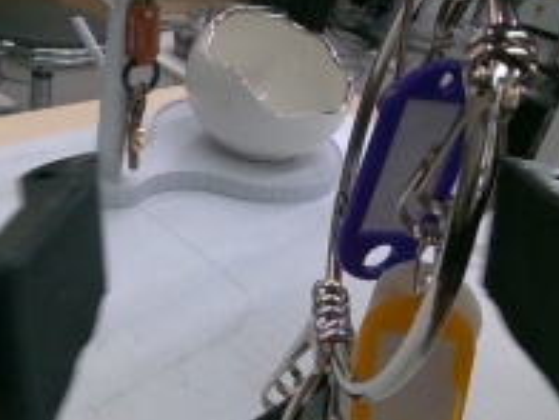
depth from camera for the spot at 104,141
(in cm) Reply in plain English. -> 41.3 cm.
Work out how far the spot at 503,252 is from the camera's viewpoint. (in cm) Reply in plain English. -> 10.7 cm from the camera.
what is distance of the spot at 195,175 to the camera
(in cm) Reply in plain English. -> 46.0 cm.
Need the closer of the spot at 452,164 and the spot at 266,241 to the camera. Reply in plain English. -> The spot at 452,164 is nearer the lens.
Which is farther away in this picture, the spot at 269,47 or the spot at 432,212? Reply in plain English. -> I think the spot at 269,47.
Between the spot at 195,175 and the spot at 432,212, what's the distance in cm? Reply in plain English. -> Close to 37.4 cm.
